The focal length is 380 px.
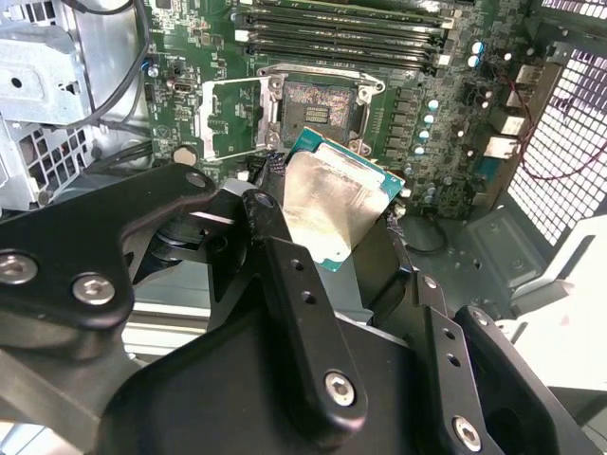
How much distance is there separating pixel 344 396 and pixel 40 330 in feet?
0.156

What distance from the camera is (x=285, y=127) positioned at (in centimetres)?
31.8

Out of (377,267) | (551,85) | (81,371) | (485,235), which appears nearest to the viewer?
(81,371)

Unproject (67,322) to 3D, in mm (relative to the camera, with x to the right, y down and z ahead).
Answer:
(-35, 14, 55)

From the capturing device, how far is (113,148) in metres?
0.355

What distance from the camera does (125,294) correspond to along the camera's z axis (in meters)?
0.063

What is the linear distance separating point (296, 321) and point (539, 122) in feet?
0.950

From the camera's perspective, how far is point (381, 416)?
6.8 centimetres

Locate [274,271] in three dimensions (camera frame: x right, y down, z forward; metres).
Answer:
(-0.006, 0.010, 0.082)

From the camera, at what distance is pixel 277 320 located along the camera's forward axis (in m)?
0.074

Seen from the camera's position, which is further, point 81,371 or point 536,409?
point 536,409

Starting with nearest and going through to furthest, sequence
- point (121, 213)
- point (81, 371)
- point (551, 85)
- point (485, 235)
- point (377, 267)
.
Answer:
point (81, 371), point (121, 213), point (377, 267), point (551, 85), point (485, 235)

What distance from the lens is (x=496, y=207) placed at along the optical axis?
32.2 cm

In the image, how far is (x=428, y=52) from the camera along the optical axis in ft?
0.919

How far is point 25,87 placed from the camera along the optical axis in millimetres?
227

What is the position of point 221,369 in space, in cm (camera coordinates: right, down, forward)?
(-1.3, 2.4, 6.3)

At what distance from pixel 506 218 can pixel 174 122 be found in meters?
0.285

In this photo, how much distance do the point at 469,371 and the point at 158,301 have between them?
8.10 inches

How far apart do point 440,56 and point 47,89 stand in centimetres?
26.3

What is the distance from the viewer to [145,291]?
9.82 inches

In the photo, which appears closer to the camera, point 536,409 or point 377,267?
point 536,409

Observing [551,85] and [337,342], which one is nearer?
[337,342]
